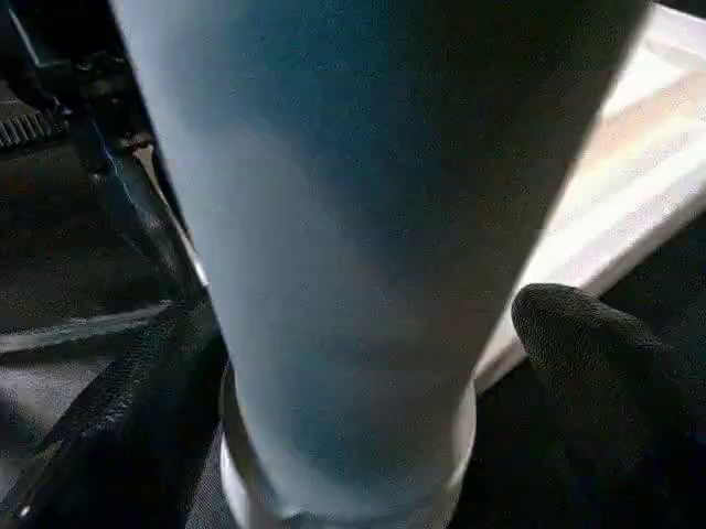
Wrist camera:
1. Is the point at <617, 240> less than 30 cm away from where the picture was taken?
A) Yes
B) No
A)
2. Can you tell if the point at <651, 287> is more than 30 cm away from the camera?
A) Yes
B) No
B)
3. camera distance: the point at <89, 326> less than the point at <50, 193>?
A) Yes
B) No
A)
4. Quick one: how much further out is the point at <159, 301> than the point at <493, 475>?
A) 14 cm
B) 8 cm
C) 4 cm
C)
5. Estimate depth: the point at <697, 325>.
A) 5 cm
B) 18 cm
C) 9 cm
B)
